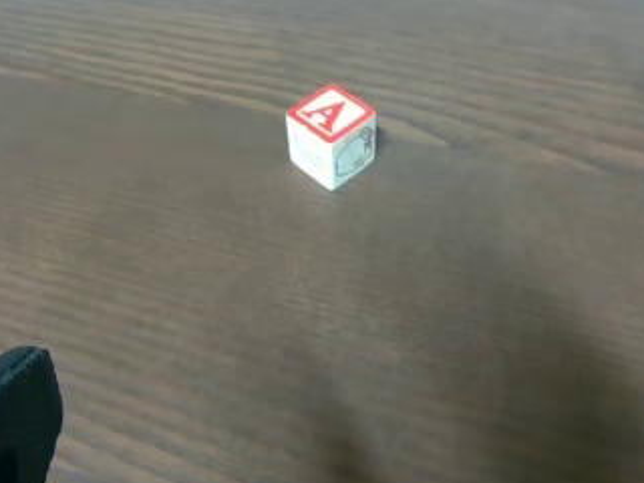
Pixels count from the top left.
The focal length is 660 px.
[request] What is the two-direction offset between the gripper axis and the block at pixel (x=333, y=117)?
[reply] left: 0.3 in, down: 1.6 in
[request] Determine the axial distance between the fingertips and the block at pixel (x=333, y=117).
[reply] about 7.7 in
